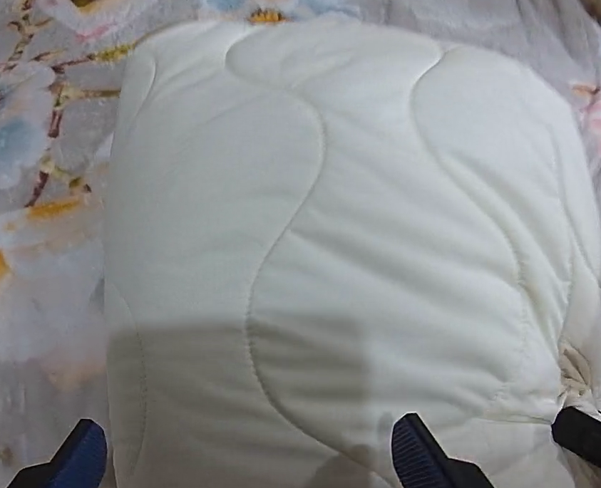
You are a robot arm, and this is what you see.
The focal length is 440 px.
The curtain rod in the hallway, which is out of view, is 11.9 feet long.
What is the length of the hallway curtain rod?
The hallway curtain rod is 11.9 feet long.

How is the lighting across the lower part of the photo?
A shadow falls over the lower part, making it darker than the area above.

Could you tell me how far apart the surface at column 85, row 164 and the surface at column 350, row 422 really are? I need it in mm. Answer in JSON.
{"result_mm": 281}

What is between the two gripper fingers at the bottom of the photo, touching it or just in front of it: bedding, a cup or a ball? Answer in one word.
Bedding

How far is the surface at column 45, row 150 located from the white quilted comforter at pixel column 340, row 237? I need it in mm. Answer in JSON.
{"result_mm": 285}

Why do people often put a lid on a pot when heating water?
A lid traps heat and steam, so the water boils sooner.

Is the surface at column 350, row 422 at a shallower depth than the surface at column 50, row 256? Answer in JSON.
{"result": true}

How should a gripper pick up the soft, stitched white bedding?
Pinch a fold and lift gently

